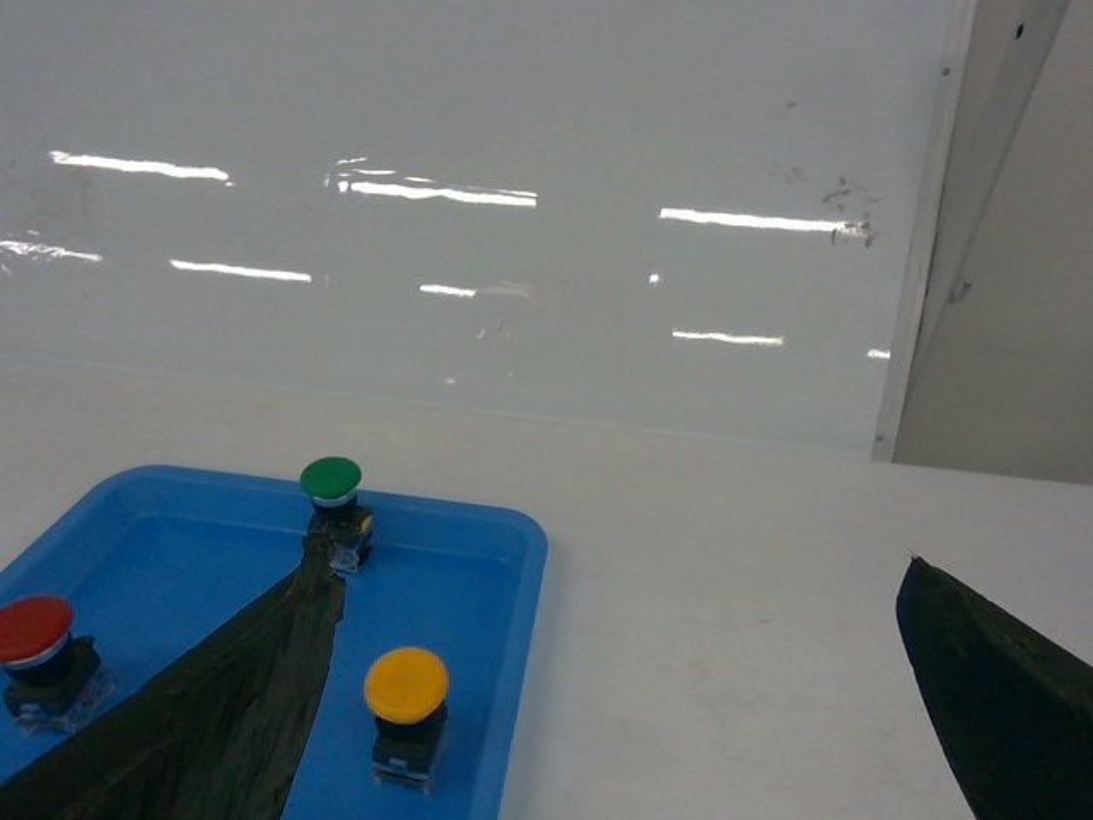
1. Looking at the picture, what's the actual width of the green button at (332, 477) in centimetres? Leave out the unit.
3.7
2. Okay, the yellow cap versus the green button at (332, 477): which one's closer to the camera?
yellow cap
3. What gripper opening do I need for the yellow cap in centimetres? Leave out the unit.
3.7
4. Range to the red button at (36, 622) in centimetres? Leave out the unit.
33.3
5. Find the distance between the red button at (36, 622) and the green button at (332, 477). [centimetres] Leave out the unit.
16.2
